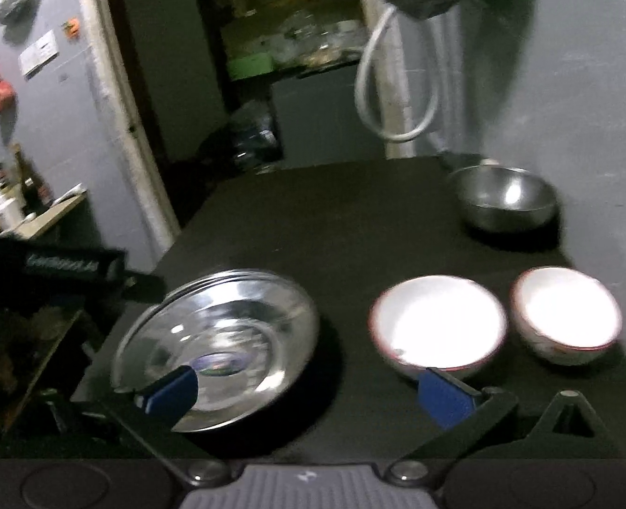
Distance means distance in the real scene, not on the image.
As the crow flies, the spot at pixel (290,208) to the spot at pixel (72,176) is 88.9 centimetres.
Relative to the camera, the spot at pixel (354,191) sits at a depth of 49.0 centimetres.
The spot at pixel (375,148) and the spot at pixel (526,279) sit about 106.1 centimetres from each other.
